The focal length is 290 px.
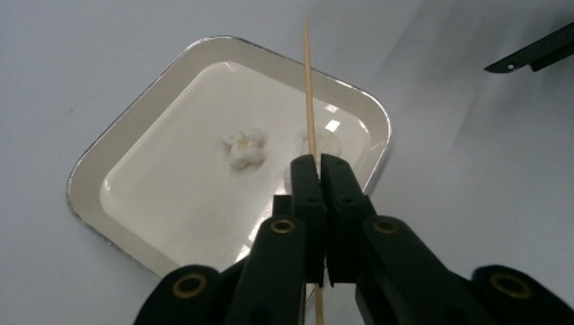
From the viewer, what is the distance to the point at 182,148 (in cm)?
19.0

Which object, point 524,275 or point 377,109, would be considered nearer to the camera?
point 524,275

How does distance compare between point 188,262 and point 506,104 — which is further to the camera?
point 506,104

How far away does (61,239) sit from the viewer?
6.64 inches

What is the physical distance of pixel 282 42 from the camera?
0.23 m

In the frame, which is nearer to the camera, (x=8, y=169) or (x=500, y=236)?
(x=500, y=236)

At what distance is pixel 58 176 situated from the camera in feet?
0.61

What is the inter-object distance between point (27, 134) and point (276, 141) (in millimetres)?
172

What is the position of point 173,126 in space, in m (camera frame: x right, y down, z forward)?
(-0.076, -0.024, 0.197)

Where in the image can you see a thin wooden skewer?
(309, 88)

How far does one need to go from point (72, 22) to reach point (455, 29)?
12.44 inches

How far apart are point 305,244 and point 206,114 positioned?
0.16 metres

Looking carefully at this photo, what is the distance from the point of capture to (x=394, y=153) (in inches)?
7.32

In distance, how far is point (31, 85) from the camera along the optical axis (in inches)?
8.59

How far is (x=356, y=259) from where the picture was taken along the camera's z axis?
0.07 m

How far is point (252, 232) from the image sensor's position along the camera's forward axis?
16.5cm

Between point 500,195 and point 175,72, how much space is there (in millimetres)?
219

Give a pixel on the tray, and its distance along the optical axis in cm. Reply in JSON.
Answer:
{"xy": [123, 155], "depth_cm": 18.7}

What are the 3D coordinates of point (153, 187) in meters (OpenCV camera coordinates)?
(-0.082, 0.015, 0.179)

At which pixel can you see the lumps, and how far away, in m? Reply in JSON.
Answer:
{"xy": [245, 148], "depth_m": 0.175}
